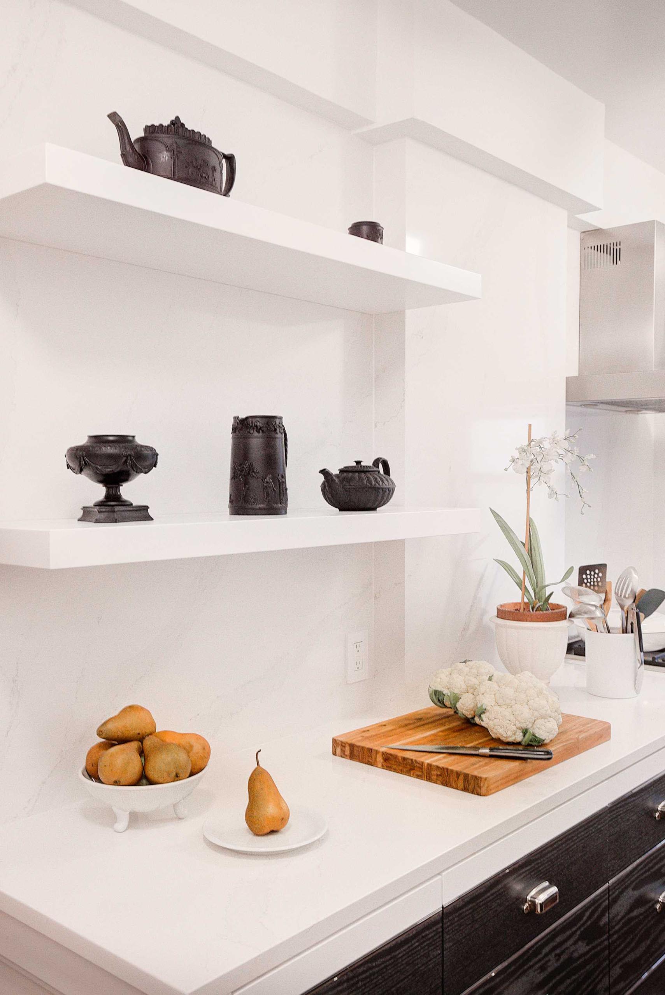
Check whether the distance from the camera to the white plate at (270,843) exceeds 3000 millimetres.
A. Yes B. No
B. No
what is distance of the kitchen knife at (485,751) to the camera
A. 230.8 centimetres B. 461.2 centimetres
A. 230.8 centimetres
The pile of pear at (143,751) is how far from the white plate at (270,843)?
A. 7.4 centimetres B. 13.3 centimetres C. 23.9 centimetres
C. 23.9 centimetres
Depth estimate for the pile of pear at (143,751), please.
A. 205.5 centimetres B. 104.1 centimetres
A. 205.5 centimetres
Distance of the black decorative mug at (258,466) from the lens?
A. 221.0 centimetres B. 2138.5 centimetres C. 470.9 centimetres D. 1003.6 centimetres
A. 221.0 centimetres
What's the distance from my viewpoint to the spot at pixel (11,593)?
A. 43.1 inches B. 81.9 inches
B. 81.9 inches
